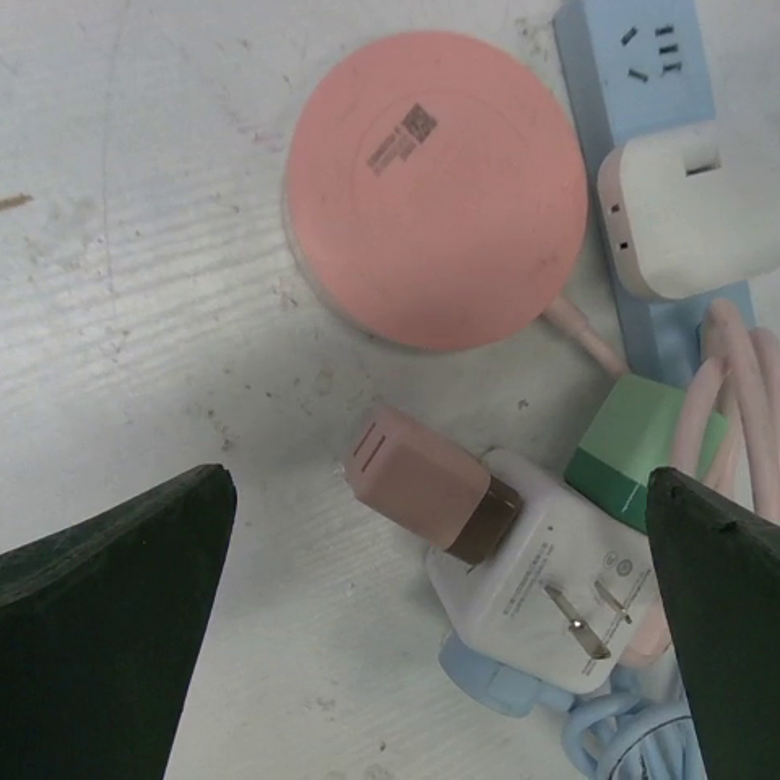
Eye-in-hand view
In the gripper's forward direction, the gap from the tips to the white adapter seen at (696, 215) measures 5 in.
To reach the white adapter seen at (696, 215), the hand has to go right.
